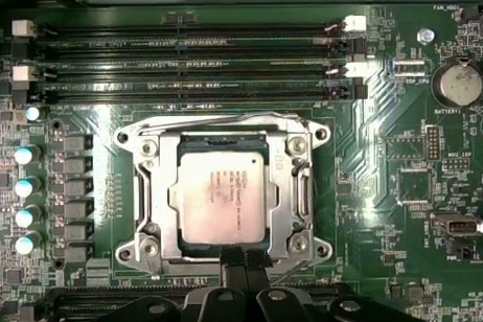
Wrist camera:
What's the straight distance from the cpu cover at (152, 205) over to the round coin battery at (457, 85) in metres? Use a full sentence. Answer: The distance separating the cpu cover and the round coin battery is roughly 0.154 m.
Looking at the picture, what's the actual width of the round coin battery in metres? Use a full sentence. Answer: Side to side, the width of the round coin battery is about 0.023 m.
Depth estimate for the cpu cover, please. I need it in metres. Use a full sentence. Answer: From where the picture was taken, the cpu cover is about 0.191 m away.
